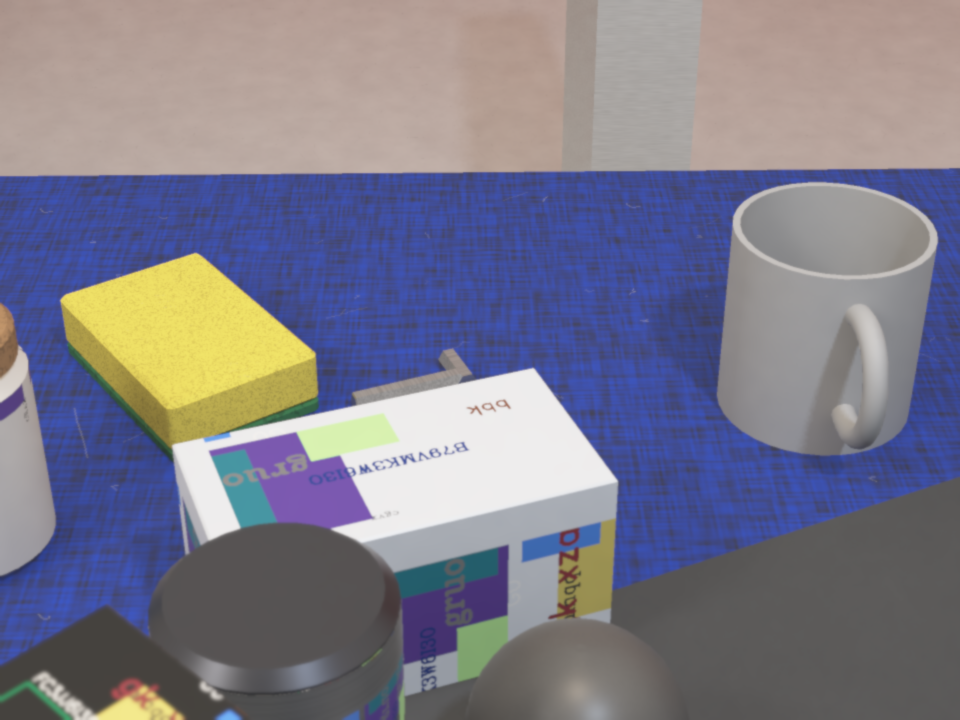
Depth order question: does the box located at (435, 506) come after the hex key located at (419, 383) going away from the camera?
no

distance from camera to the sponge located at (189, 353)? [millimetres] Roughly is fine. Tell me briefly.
Roughly 707 mm.

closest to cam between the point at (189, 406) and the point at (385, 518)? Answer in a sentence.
The point at (385, 518) is closest.

